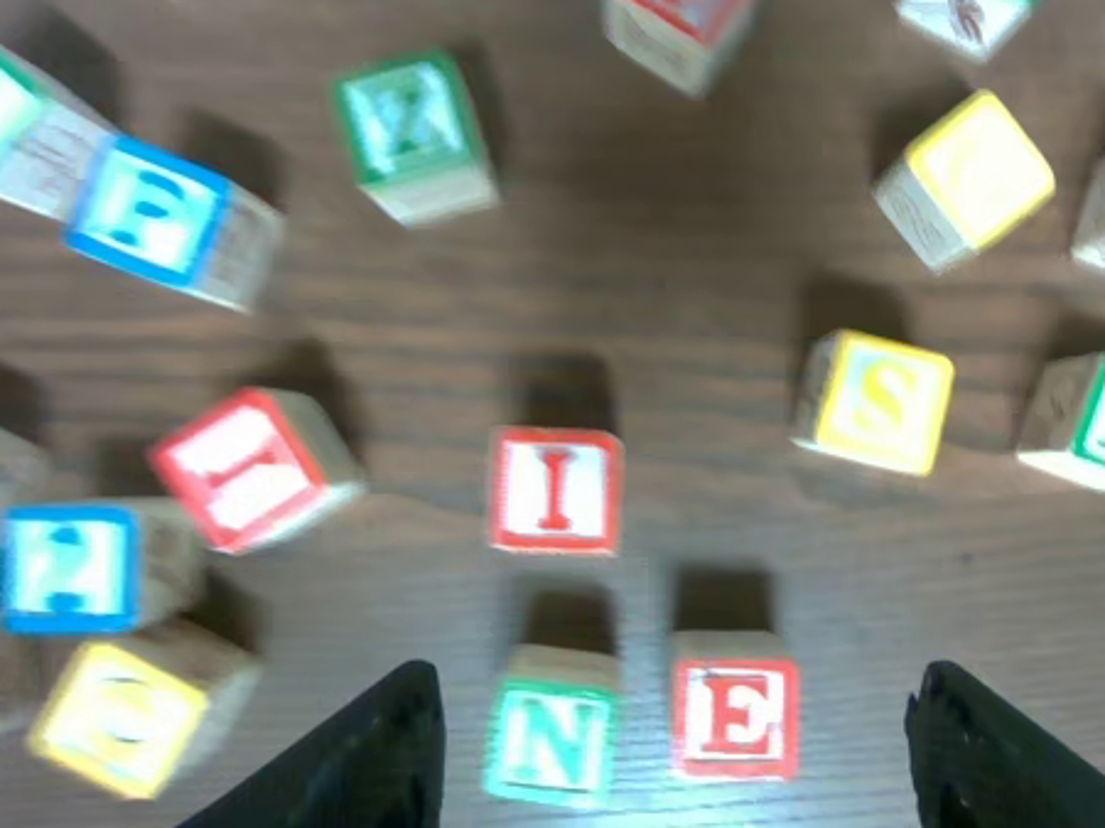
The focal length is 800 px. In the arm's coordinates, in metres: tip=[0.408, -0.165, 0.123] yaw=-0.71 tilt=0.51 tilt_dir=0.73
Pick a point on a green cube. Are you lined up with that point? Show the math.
Green cube: at (406, 106)
Going straight down, the gripper lands at: (631, 566)
Error right in the picture ~ -0.058 m
Error up in the picture ~ 0.115 m
Picture right, in the arm's axes = (cos(yaw), sin(yaw)) = (cos(-0.71), sin(-0.71)) = (0.758, -0.652)
Picture up, in the arm's axes = (-sin(yaw), cos(yaw)) = (0.652, 0.758)
Move = error right * picture right + error up * picture up = -0.058 * (0.758, -0.652) + 0.115 * (0.652, 0.758) = (0.031, 0.125) m
Target = tip + move = (0.408, -0.165) + (0.031, 0.125) = (0.439, -0.040) m
Distance to move = sqrt(0.031**2 + 0.125**2) = 0.129 m
Lined up (within 0.02 m)? 0.129 >= 0.02, so no
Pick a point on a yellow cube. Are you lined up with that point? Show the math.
Yellow cube: at (875, 386)
Going straight down, the gripper lands at: (631, 566)
Error right in the picture ~ 0.060 m
Error up in the picture ~ 0.049 m
Picture right, in the arm's axes = (cos(yaw), sin(yaw)) = (cos(-0.71), sin(-0.71)) = (0.758, -0.652)
Picture up, in the arm's axes = (-sin(yaw), cos(yaw)) = (0.652, 0.758)
Move = error right * picture right + error up * picture up = 0.060 * (0.758, -0.652) + 0.049 * (0.652, 0.758) = (0.077, -0.002) m
Target = tip + move = (0.408, -0.165) + (0.077, -0.002) = (0.485, -0.167) m
Distance to move = sqrt(0.077**2 + (-0.002)**2) = 0.077 m
Lined up (within 0.02 m)? 0.077 >= 0.02, so no
